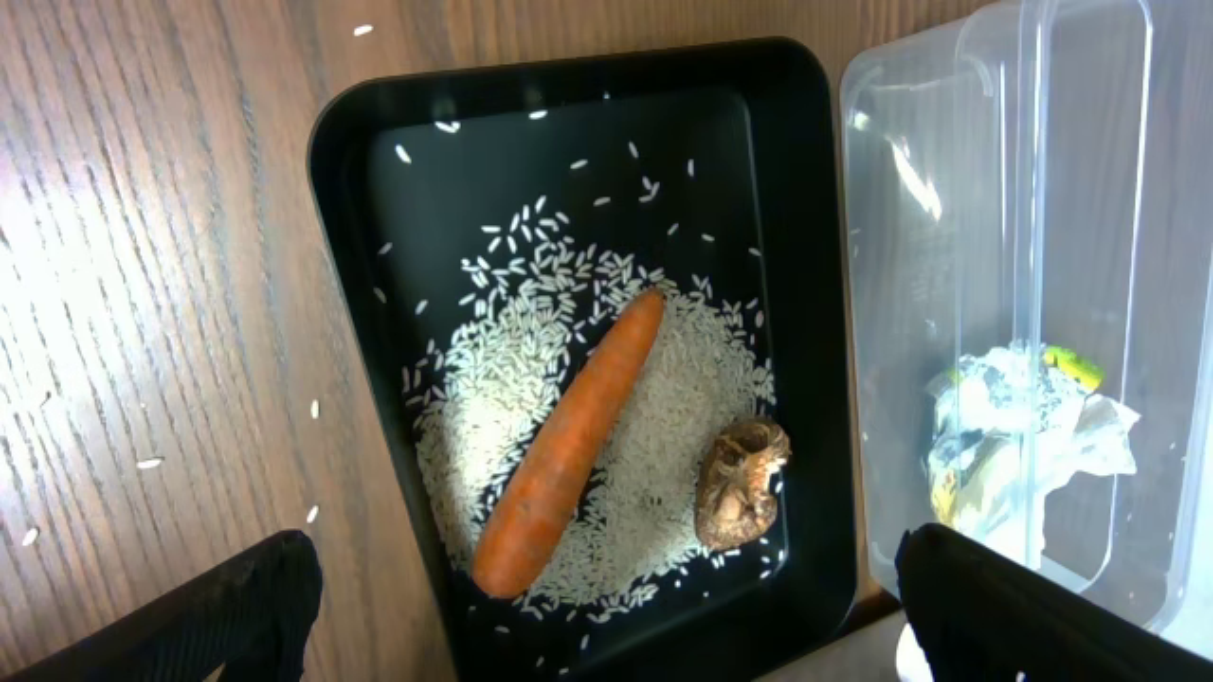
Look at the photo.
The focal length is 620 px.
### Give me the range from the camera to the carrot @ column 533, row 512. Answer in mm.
Looks like 234 millimeters.

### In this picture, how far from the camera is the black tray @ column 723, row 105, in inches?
Its depth is about 10.1 inches.

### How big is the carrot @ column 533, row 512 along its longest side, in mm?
close to 132 millimeters

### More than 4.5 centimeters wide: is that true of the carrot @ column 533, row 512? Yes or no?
no

